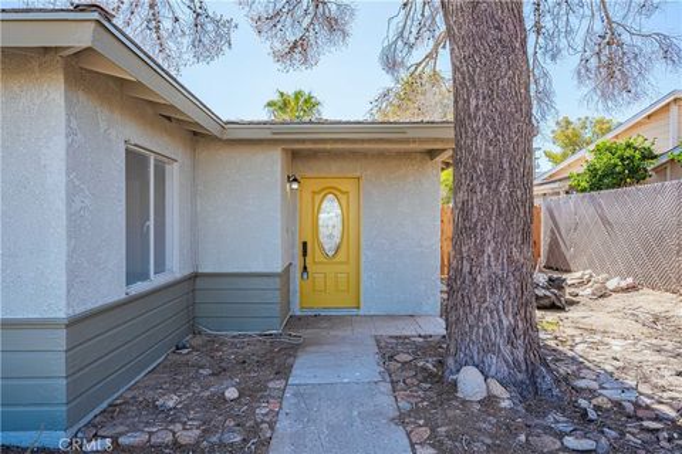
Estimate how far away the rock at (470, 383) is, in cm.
379.5
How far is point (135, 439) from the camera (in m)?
3.269
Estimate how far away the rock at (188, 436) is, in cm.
334.0
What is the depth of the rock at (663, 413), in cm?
371.3
